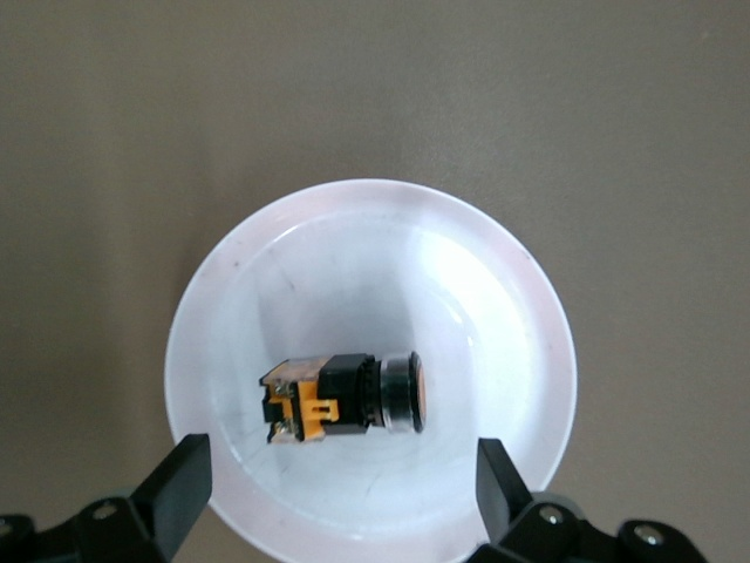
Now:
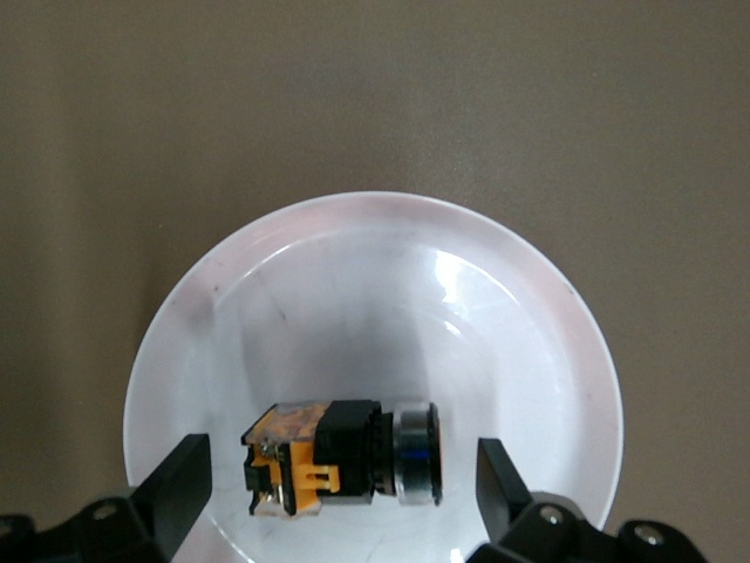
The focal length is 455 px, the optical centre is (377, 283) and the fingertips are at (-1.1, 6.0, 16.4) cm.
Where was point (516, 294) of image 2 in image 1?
[486, 264]
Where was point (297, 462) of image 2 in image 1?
[304, 398]
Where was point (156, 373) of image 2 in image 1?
[189, 337]
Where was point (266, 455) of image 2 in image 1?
[279, 394]
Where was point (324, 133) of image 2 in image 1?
[322, 133]
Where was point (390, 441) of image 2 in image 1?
[378, 382]
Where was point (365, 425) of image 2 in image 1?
[358, 369]
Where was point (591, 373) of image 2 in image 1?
[551, 328]
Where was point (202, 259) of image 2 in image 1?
[224, 239]
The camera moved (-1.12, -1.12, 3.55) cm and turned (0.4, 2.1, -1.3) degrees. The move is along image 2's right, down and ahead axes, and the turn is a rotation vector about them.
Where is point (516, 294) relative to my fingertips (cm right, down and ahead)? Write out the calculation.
Match in image 1: (486, 264)
Lens distortion: small
Corrected for the turn = (486, 264) rotated by (-0.4, -2.1, 1.3) degrees = (469, 270)
Shift in x = 469 - 516 = -47 px
Pixels from centre = 469 - 377 = 92 px
Depth = (focal length · move right - pixels from centre · move ahead) / shift = (455 · (-1.12) - 92 · 3.55) / (-47) = (-509.6 - 326.6) / (-47) = -836.2 / (-47) = 17.8 cm
Right of the camera = (x - centre x) · depth / focal length = (516 - 377) · 17.8 / 455 = 5.4 cm
Down from the camera = (y - centre y) · depth / focal length = (294 - 283) · 17.8 / 455 = 0.4 cm
Offset = (right, down, depth) - fingertips = (5.4, 0.4, 17.8) - (-1.1, 6.0, 16.4) = (6.5, -5.6, 1.4) cm
Between the fingers? no
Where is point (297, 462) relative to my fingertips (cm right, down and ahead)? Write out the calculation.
Match in image 1: (304, 398)
Lens distortion: small
Corrected for the turn = (304, 398) rotated by (-0.4, -2.1, 1.3) degrees = (284, 400)
Shift in y = 400 - 462 = -62 px
Pixels from centre = 400 - 283 = 117 px
Depth = (focal length · move down - pixels from centre · move ahead) / shift = (455 · (-1.12) - 117 · 3.55) / (-62) = (-509.6 - 415.35) / (-62) = -924.95 / (-62) = 14.9 cm
Right of the camera = (x - centre x) · depth / focal length = (297 - 377) · 14.9 / 455 = -2.6 cm
Down from the camera = (y - centre y) · depth / focal length = (462 - 283) · 14.9 / 455 = 5.9 cm
Offset = (right, down, depth) - fingertips = (-2.6, 5.9, 14.9) - (-1.1, 6.0, 16.4) = (-1.5, -0.1, -1.5) cm
Between the fingers? yes
